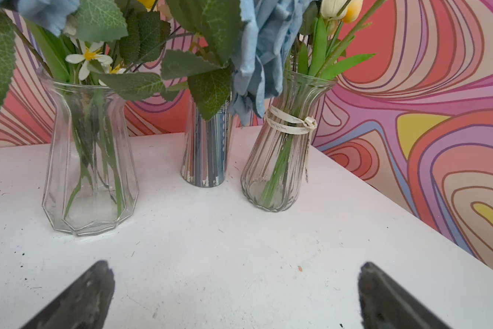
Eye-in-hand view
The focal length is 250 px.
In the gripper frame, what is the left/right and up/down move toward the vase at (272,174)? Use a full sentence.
The in-plane displacement from the gripper axis to the vase at (272,174) amounts to 6.6 cm right and 14.2 cm down.

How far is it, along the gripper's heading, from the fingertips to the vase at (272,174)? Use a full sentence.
The approach-axis offset between the TCP and the vase at (272,174) is 26.1 cm.

